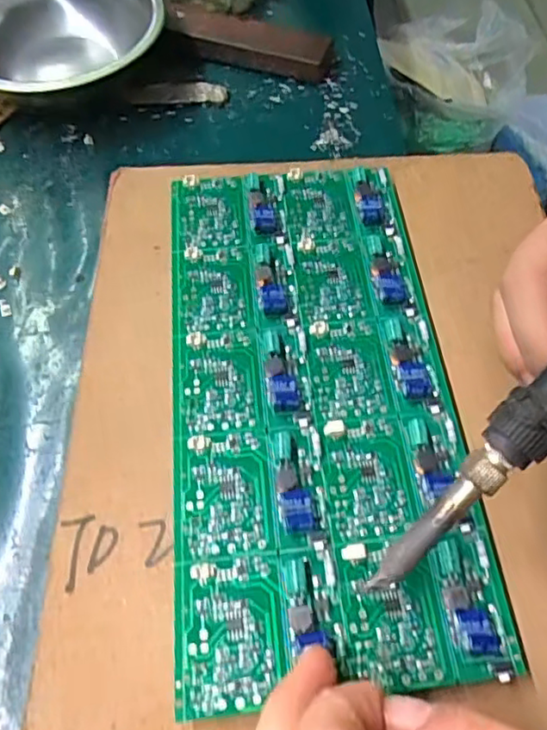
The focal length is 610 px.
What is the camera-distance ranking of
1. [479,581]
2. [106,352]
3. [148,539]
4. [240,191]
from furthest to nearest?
[240,191]
[106,352]
[148,539]
[479,581]

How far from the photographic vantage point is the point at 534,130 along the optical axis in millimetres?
860

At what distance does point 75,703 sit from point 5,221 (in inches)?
9.20

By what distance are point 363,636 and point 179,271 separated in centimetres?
16.2

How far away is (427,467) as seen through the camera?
22.1cm

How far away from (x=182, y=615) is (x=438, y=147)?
605 millimetres

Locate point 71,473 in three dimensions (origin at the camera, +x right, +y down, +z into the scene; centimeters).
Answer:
(-7.5, 4.0, 23.5)

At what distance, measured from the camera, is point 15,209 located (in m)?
0.328

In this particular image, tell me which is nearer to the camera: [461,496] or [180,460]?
[461,496]

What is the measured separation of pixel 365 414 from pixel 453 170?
6.07 inches

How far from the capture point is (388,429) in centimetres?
22.8

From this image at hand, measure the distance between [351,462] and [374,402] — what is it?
0.087 ft

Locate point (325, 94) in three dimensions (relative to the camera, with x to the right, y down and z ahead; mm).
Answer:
(32, -166, 368)

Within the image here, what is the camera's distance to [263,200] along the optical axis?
0.281 metres

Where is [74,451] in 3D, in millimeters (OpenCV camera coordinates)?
(-76, 33, 239)

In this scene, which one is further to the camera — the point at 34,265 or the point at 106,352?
the point at 34,265

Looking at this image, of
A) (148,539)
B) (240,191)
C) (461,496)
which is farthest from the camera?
(240,191)

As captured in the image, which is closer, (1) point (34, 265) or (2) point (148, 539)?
(2) point (148, 539)

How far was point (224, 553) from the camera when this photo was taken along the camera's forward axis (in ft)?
0.682

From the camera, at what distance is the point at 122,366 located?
261 mm

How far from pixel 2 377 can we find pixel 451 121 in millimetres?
574

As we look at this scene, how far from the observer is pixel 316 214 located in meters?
0.284

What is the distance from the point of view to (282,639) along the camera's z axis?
0.637ft
